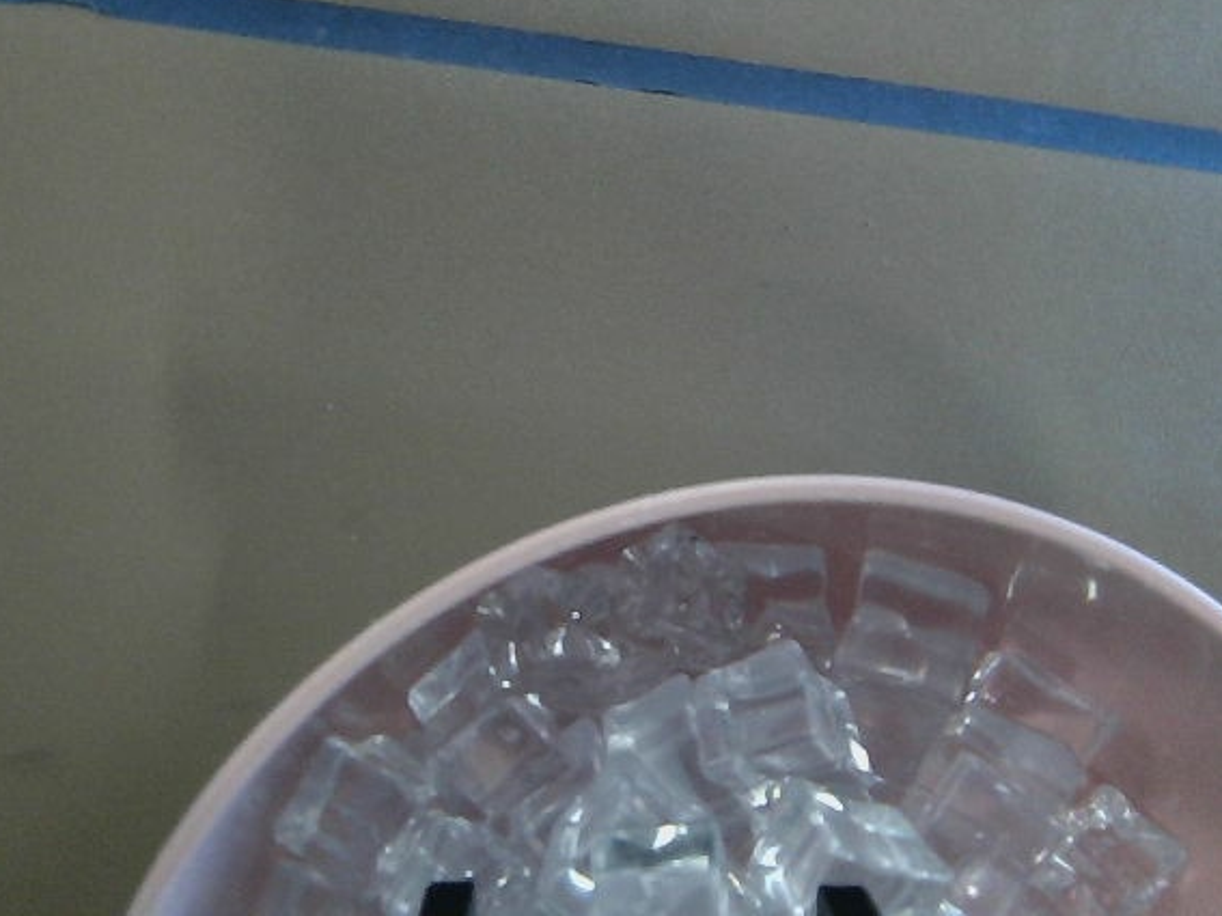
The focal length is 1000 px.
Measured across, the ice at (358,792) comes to 0.02 meters.
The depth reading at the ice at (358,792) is 0.18 meters.
